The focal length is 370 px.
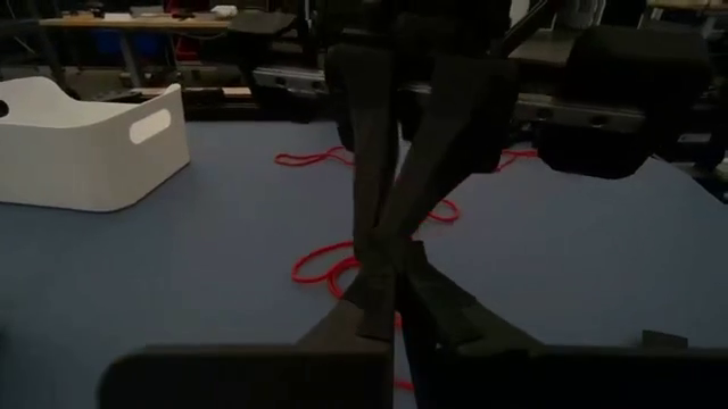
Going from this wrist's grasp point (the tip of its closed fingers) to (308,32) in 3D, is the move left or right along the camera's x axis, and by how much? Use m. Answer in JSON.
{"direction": "left", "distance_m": 0.036}

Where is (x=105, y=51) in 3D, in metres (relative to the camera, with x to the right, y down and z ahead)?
(-2.531, -1.513, 3.525)

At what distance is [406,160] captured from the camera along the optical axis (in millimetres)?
130

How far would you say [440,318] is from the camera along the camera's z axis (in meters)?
0.068

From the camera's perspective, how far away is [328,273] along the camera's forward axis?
0.830ft

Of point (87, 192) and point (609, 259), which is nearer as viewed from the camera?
point (609, 259)

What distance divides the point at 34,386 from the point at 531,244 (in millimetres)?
318

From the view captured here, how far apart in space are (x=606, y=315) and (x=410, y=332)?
0.194 metres

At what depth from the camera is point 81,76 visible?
378.1 centimetres

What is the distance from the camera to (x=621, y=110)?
0.136 meters

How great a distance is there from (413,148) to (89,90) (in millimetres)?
4394

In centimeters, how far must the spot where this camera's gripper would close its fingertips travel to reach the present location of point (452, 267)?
16.2

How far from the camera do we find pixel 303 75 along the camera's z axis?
0.174 metres

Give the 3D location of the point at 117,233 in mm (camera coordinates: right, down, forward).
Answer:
(-202, 21, 296)

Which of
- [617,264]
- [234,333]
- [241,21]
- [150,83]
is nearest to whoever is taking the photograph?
[241,21]

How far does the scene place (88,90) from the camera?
11.352 feet

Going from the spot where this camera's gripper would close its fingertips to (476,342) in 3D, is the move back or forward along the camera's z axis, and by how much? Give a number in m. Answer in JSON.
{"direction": "back", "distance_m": 0.051}

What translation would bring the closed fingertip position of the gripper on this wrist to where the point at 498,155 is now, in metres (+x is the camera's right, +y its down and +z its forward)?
(0.046, -0.041, 0.046)

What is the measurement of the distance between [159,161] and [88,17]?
9.923ft

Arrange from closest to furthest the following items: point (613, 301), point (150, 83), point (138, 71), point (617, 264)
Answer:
point (613, 301)
point (617, 264)
point (138, 71)
point (150, 83)

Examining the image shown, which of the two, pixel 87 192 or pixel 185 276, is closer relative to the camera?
pixel 185 276

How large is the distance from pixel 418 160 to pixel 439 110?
2.1cm

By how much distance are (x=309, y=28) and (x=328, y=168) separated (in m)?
0.232

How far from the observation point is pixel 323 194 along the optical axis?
347 mm

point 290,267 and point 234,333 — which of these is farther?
point 290,267

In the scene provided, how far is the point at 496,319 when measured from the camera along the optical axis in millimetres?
67

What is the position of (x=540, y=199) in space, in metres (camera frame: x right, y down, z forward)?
(0.162, -0.008, 0.342)
